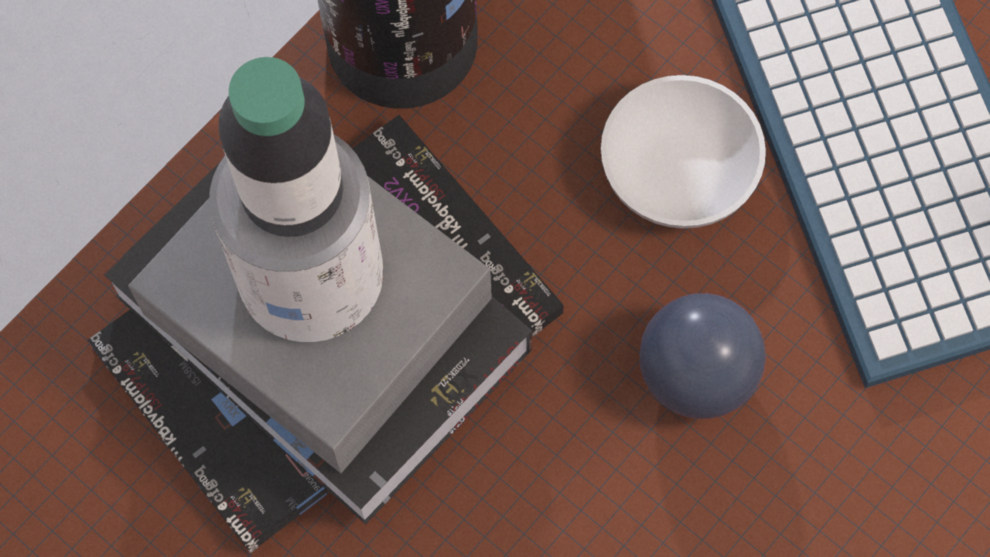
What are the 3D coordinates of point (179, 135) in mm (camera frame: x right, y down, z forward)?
(-281, -127, 1841)

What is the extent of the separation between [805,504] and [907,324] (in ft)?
0.370

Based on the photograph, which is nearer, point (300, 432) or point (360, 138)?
point (300, 432)

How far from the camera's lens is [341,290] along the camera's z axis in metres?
0.981

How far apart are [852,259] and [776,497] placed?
0.139 m

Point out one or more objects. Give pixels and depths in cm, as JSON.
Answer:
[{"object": "ball", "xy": [702, 356], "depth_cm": 106.4}]

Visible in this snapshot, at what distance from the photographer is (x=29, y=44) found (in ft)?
6.151

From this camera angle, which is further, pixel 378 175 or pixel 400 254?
pixel 378 175

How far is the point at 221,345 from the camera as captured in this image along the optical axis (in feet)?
3.405

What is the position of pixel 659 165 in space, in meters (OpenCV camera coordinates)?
(0.093, -0.064, 1.167)

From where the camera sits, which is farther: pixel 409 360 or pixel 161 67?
pixel 161 67

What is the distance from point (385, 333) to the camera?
3.409 feet

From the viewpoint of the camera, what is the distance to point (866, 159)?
1.156m

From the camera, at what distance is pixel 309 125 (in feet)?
2.840

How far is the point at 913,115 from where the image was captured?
45.74 inches

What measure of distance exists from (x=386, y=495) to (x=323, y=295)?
0.517 ft

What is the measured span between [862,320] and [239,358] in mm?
340

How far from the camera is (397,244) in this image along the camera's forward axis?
1056mm
